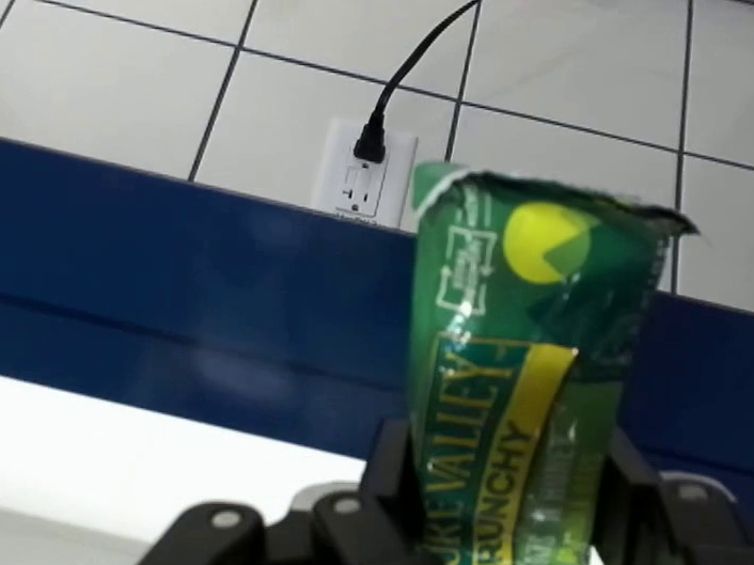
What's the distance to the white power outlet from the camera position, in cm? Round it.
65

